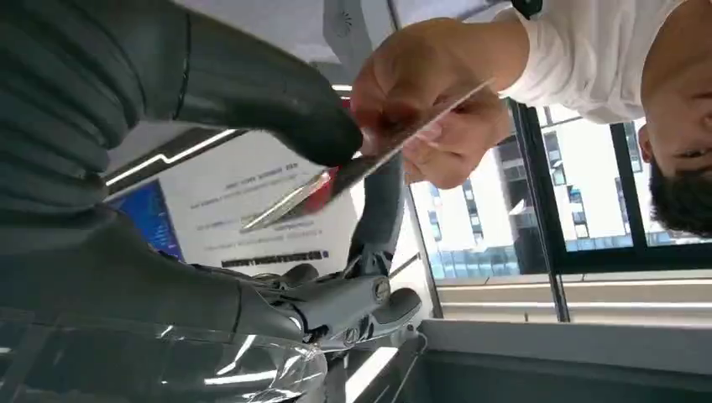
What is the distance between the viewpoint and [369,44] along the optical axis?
52.41 inches

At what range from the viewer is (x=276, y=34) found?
2497 millimetres

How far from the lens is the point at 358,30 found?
1.342 m
